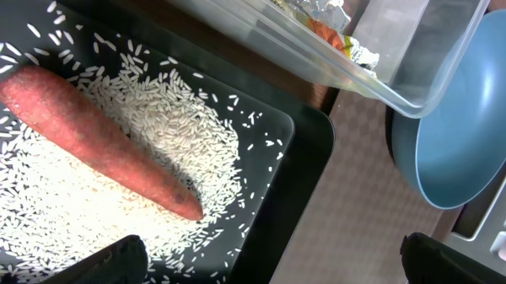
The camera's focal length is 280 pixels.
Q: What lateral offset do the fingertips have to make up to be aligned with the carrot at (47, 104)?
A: left: 104 millimeters
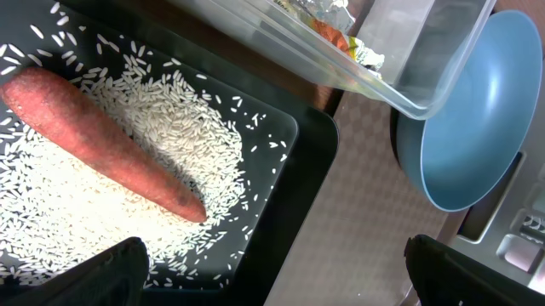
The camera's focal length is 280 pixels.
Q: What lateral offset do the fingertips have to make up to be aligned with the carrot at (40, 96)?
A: left: 106 millimeters
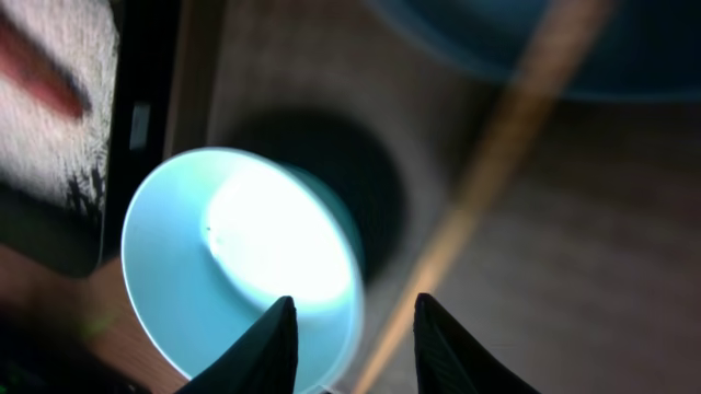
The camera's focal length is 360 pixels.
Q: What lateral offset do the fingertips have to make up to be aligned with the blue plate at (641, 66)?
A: right: 113 millimeters
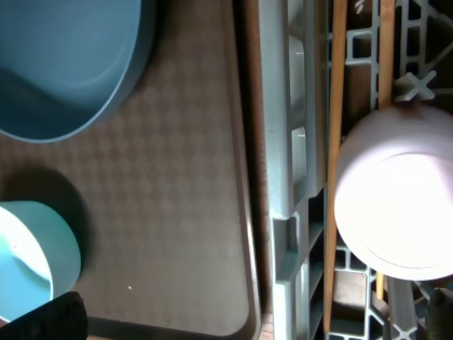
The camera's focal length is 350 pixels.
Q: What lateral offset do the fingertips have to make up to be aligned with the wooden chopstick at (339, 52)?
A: right: 51 millimeters
